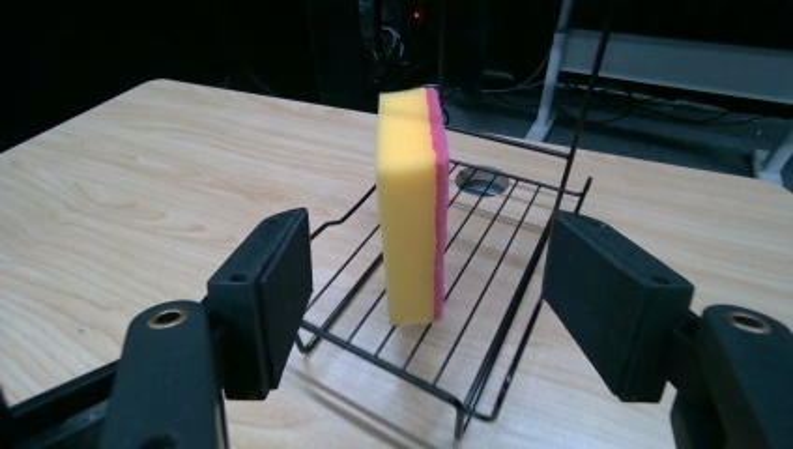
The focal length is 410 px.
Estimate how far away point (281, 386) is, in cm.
24.7
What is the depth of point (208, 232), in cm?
35.5
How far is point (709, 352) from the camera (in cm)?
6.0
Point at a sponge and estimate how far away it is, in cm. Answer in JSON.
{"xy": [412, 137], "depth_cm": 17.5}
